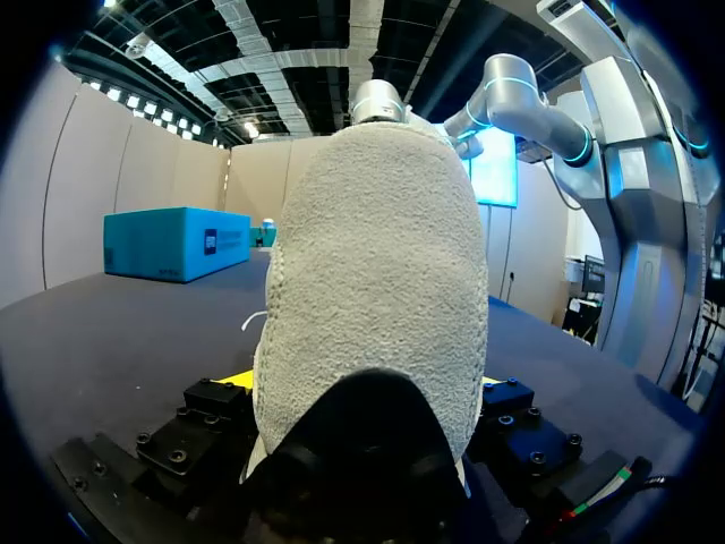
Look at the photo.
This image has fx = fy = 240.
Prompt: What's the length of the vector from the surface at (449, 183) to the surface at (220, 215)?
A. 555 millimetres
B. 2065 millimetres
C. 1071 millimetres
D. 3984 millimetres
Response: A

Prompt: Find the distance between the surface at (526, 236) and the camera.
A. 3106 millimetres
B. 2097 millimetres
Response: B

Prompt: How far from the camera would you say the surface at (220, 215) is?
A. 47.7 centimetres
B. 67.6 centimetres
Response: A

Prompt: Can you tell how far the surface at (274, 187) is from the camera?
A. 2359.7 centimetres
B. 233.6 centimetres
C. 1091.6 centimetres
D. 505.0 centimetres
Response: B

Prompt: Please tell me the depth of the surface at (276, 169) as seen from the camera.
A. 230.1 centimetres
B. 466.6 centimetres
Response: A

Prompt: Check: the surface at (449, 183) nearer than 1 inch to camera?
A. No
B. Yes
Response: A

